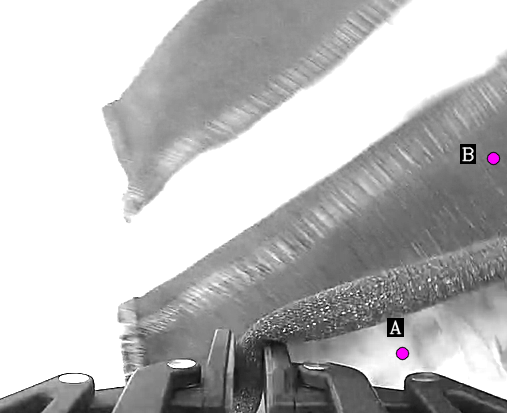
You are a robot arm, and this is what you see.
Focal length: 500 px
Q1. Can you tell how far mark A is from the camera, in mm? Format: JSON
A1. {"answer_mm": 188}

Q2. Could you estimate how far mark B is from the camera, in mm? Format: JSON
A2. {"answer_mm": 204}

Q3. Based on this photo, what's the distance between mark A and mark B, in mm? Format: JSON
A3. {"answer_mm": 95}

